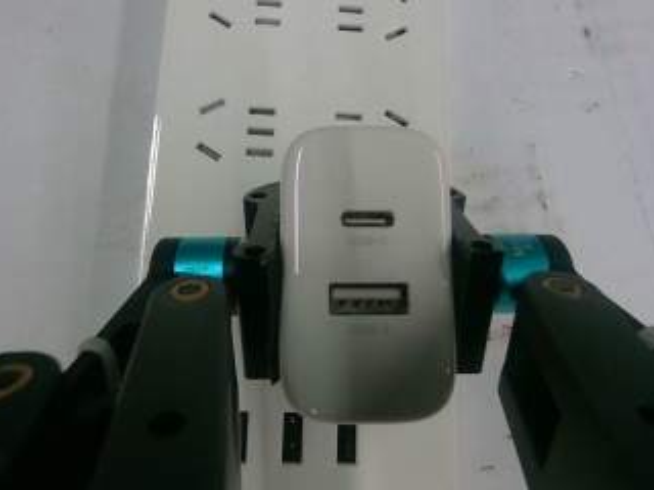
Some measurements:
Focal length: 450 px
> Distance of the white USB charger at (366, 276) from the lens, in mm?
Roughly 87 mm from the viewpoint.
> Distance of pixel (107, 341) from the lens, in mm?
Roughly 71 mm from the viewpoint.
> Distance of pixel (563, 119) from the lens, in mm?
Roughly 170 mm from the viewpoint.
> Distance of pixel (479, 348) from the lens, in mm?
Roughly 91 mm from the viewpoint.
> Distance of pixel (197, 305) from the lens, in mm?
Roughly 72 mm from the viewpoint.
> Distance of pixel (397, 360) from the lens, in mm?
Roughly 85 mm from the viewpoint.
